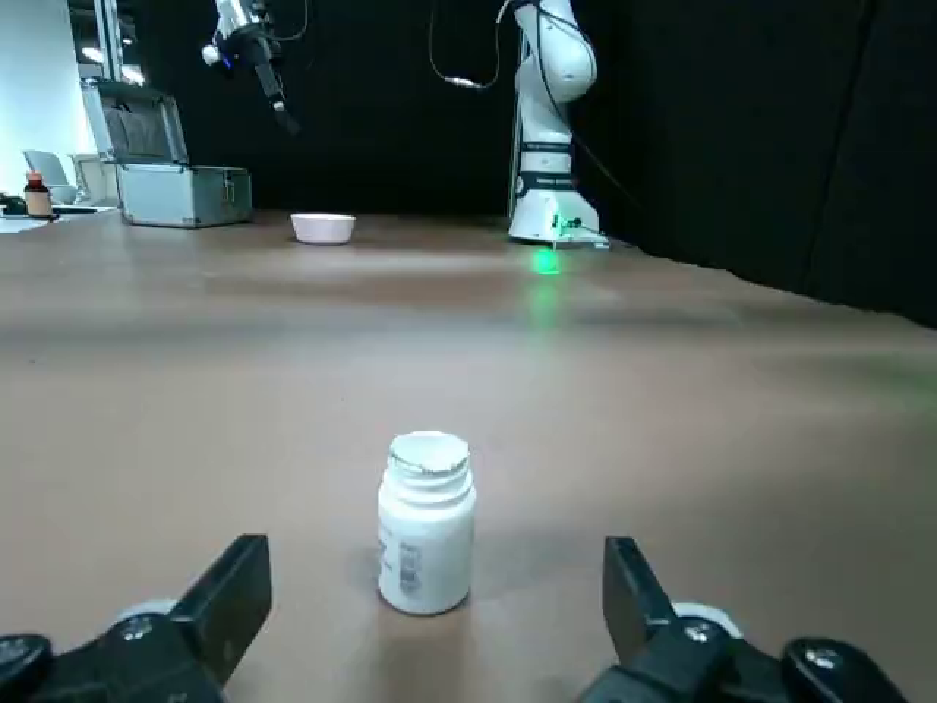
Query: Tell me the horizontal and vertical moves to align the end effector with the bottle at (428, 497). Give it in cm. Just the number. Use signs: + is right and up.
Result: -0.6, 0.4
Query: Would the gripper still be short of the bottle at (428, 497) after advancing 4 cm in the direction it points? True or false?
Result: False.
